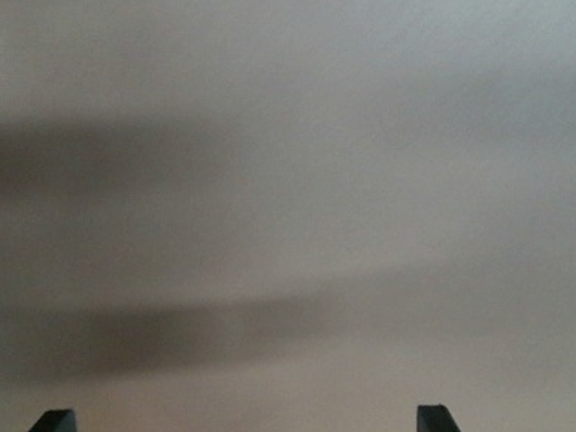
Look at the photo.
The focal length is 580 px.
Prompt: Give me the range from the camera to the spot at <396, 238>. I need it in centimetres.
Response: The spot at <396, 238> lies at roughly 25.7 centimetres from the camera.

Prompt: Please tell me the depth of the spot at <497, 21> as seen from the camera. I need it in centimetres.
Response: From where the picture was taken, the spot at <497, 21> is about 23.3 centimetres away.

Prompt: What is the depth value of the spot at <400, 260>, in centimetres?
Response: The scene depth at the spot at <400, 260> is 26.0 centimetres.

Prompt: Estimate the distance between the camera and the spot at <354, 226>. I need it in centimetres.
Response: The image puts the spot at <354, 226> at a depth of 25.4 centimetres.

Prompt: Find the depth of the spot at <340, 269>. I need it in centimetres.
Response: The camera sees the spot at <340, 269> at a depth of 25.9 centimetres.

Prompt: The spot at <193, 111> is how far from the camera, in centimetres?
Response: From the lens, the spot at <193, 111> is about 23.8 centimetres away.

